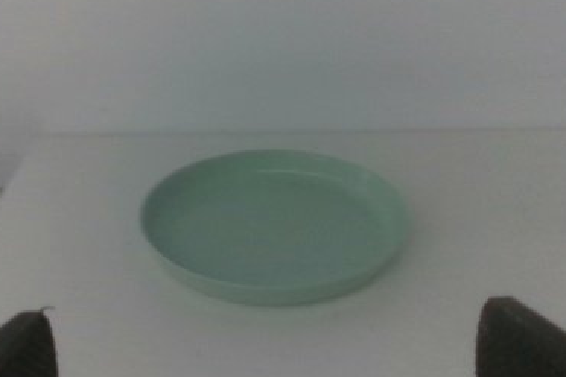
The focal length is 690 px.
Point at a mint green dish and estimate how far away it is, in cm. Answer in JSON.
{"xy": [273, 224], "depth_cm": 48.8}
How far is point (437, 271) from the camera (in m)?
0.440
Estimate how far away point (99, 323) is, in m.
0.401
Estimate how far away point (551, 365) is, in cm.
9.2
